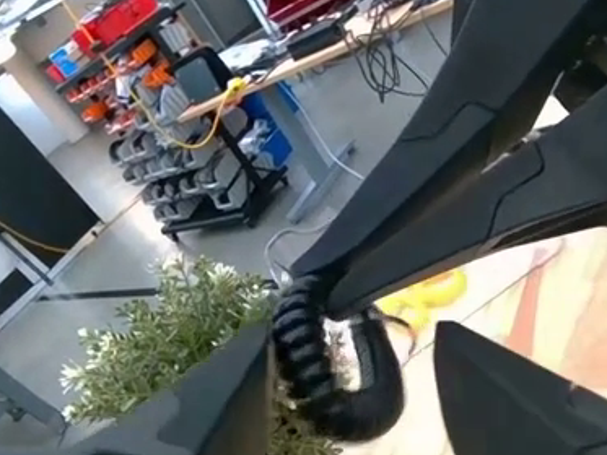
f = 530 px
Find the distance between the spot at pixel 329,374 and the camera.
approx. 0.09 metres
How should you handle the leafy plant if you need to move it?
Gently, without crushing its leaves
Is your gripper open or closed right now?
Open
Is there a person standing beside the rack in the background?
No, nobody is visible beside the rack.
